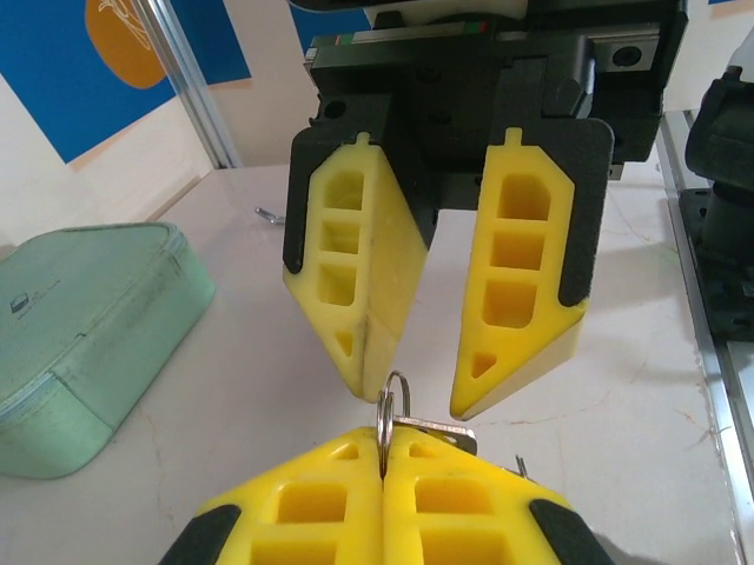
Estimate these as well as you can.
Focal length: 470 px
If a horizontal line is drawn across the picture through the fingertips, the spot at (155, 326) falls above it.
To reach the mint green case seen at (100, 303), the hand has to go left.
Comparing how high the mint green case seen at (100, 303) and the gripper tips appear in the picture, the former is higher.
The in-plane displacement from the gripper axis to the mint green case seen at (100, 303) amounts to 0.25 m left and 0.12 m down.
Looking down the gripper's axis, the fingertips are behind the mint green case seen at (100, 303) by 0.29 m.
